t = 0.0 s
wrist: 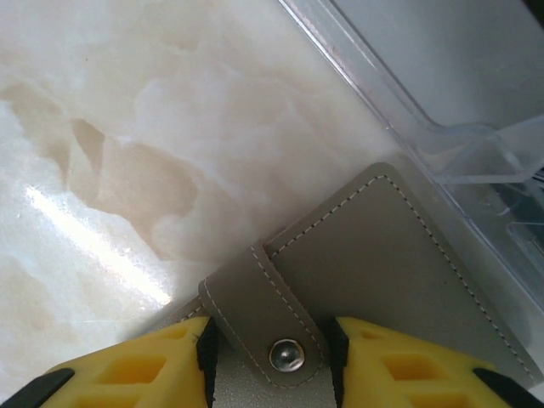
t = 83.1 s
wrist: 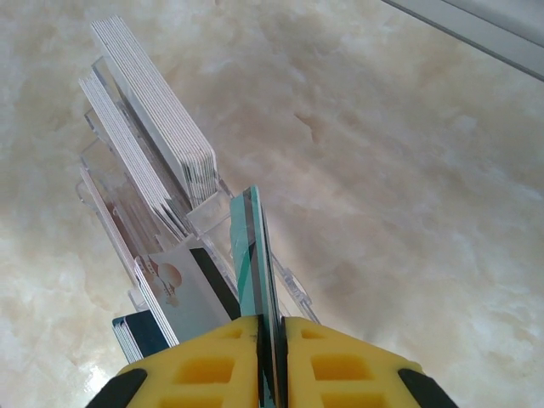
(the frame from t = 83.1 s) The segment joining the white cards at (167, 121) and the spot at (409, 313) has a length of 17.5 cm.
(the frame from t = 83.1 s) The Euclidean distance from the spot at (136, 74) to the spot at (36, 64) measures 24.8 cm.
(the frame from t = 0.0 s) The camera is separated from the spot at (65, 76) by 9.1 cm.
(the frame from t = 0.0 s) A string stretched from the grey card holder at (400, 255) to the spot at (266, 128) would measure 5.1 cm.
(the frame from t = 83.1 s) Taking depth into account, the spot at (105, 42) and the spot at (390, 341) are 21.9 cm apart.
